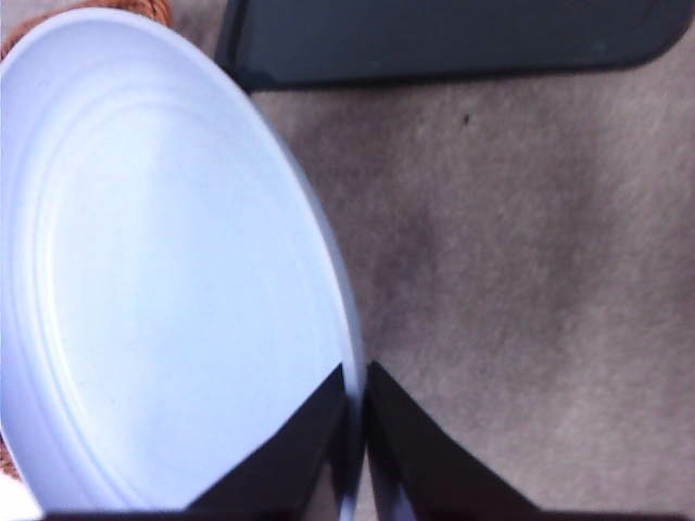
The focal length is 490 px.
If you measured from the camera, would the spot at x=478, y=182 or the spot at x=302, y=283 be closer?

The spot at x=302, y=283

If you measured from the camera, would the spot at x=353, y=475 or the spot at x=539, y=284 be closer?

The spot at x=353, y=475

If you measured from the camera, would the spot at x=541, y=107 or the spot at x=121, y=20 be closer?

The spot at x=121, y=20

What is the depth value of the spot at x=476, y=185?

0.229 m

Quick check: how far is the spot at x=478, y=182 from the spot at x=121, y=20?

0.157 m

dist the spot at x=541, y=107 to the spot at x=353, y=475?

0.182 m

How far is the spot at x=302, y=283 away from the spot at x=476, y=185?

0.126 m

